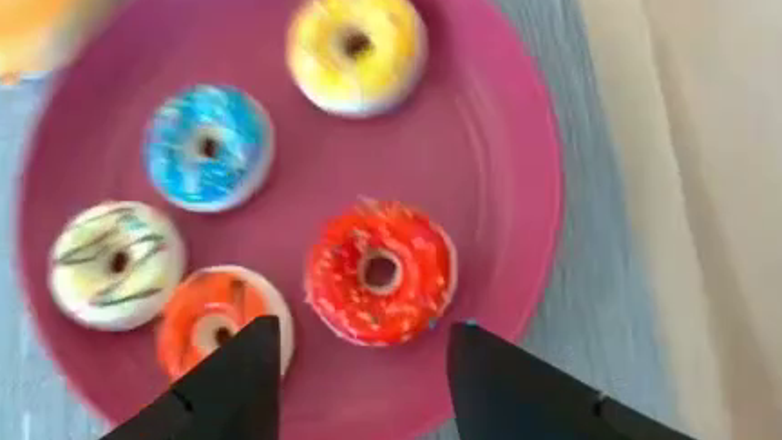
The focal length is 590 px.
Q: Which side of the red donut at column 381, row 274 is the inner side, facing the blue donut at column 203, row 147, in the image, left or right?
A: Left
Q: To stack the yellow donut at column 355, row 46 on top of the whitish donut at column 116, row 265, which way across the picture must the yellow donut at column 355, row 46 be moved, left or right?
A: Left
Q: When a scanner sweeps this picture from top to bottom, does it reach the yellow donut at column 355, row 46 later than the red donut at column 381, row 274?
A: No
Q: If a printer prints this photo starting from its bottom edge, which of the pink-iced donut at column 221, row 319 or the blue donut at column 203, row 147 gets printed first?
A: The pink-iced donut
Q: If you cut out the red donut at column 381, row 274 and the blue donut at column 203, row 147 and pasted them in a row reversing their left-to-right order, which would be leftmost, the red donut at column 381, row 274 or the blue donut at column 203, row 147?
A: The red donut
